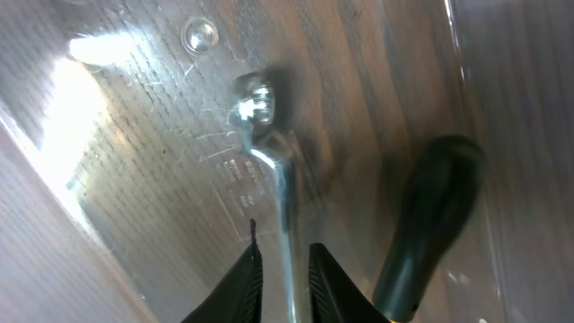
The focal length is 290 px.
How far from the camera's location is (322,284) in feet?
0.230

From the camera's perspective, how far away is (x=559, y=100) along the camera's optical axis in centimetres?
11.0

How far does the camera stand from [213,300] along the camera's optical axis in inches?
2.46

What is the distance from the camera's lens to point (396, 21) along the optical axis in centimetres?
10.0

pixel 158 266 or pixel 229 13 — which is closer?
pixel 229 13

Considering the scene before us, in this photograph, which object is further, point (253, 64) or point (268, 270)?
point (268, 270)

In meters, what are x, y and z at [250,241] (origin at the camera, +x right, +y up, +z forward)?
(-0.015, -0.036, 0.128)

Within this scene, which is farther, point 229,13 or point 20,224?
point 20,224

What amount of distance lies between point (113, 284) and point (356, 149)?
126 millimetres

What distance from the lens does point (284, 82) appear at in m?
0.106

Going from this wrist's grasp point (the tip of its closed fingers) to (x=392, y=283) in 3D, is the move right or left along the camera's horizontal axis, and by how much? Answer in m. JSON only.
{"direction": "right", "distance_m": 0.043}

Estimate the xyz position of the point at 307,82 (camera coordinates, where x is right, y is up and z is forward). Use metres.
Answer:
(0.008, 0.028, 0.106)

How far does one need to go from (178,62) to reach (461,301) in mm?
166

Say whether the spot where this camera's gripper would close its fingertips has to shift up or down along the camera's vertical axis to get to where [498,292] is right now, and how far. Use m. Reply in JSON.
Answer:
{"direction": "down", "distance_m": 0.029}

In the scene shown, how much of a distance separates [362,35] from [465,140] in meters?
0.057

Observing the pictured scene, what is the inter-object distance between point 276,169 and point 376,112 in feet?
0.144

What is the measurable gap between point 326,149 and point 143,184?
7.5 cm

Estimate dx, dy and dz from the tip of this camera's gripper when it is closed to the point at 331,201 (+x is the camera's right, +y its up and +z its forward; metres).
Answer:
(0.020, 0.018, 0.027)

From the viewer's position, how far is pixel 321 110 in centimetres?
10.9

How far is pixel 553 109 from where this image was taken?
0.111 meters

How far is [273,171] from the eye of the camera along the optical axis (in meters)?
0.117

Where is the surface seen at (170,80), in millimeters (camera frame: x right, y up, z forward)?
(-41, 29, 105)

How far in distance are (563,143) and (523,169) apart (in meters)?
0.017

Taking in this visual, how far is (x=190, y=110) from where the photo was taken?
0.357 feet

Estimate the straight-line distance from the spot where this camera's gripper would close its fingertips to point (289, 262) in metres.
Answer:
0.038
